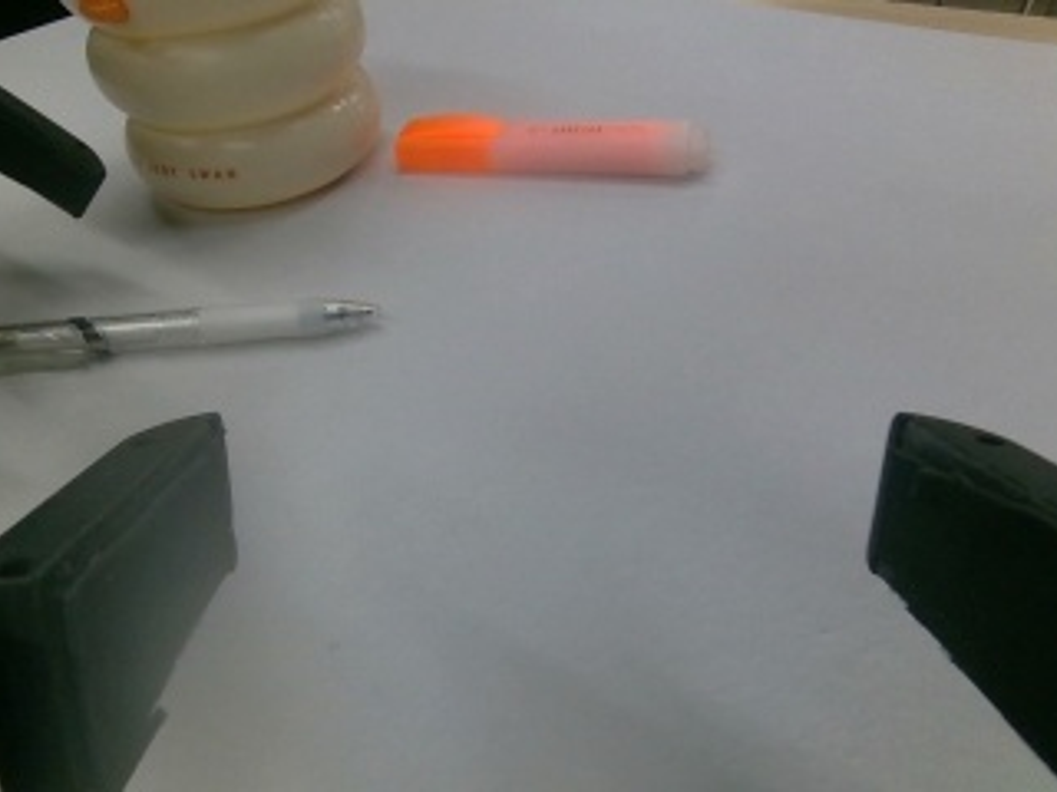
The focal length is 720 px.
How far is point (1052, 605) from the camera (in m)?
0.068
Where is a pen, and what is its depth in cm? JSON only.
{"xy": [1, 351], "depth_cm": 21.8}
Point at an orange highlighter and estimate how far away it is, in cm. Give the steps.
Location: (447, 143)
Endpoints: (397, 143), (708, 149)
Size in the image = √((708 − 397)² + (149 − 143)²) = 311 px
Physical size ≈ 11.8 cm
Distance = focal length × physical size / size in the image = 720 × 11.8 / 311 = 27.3 cm
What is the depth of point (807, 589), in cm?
14.5
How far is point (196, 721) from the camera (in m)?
0.138
